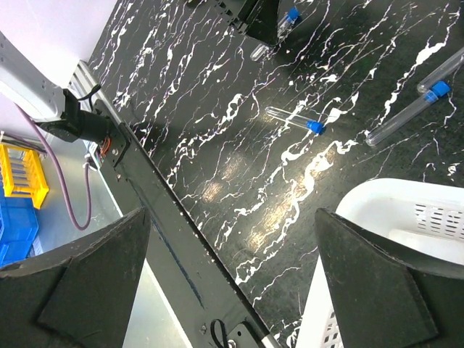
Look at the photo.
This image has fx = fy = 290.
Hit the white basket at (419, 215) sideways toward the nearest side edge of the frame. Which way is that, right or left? right
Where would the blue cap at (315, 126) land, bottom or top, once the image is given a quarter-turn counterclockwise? top
